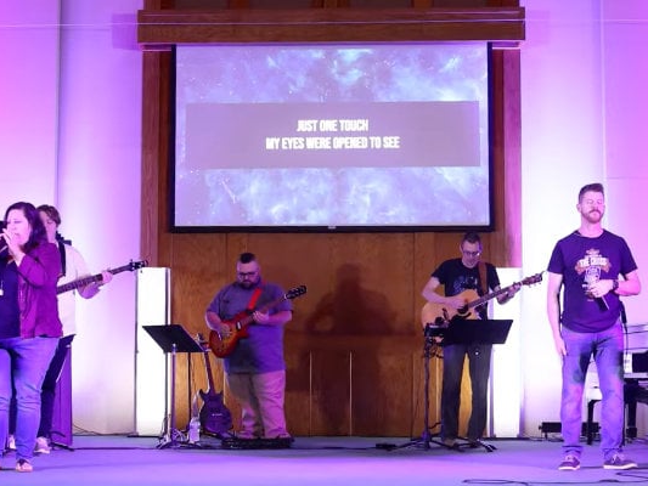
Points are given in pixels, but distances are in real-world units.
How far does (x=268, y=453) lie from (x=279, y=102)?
358 cm

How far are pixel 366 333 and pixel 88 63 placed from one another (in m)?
3.53

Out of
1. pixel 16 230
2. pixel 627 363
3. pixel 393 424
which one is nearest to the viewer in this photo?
pixel 16 230

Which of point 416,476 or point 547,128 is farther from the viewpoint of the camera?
point 547,128

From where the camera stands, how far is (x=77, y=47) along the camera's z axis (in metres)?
11.3

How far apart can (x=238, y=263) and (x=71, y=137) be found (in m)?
2.63

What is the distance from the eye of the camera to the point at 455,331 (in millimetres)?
8990

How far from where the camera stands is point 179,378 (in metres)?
11.0

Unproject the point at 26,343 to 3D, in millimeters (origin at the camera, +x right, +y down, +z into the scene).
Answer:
(-1708, 575, 7110)

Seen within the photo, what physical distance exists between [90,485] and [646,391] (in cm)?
469

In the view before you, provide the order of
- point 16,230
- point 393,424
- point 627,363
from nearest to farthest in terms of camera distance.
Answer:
point 16,230 < point 627,363 < point 393,424

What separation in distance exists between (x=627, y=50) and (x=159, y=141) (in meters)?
4.27

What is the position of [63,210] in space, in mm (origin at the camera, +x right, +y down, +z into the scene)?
(-2355, -292, 11225)

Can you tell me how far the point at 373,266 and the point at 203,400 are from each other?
206 centimetres

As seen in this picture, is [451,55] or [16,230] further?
[451,55]

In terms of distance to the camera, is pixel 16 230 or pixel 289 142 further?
pixel 289 142

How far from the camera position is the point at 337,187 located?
11.1 m

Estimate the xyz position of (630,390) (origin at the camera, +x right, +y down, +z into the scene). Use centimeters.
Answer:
(238, 115, 964)

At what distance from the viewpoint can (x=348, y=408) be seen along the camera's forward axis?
1095 cm

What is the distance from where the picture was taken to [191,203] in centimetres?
1107

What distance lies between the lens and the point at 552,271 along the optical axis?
752 centimetres

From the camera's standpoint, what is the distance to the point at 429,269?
36.0 feet

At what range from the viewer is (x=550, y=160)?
36.4ft
